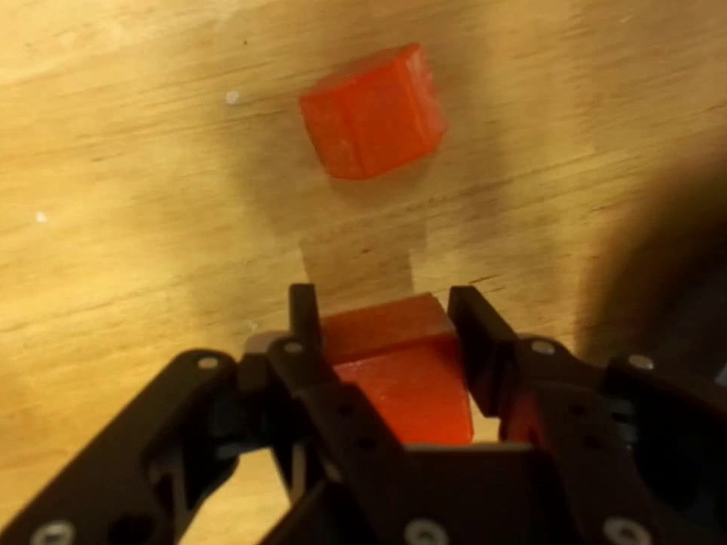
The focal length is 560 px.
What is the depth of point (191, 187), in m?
0.202
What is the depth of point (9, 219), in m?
0.206
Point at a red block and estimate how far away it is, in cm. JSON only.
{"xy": [371, 108], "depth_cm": 15.6}
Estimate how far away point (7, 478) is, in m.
0.257
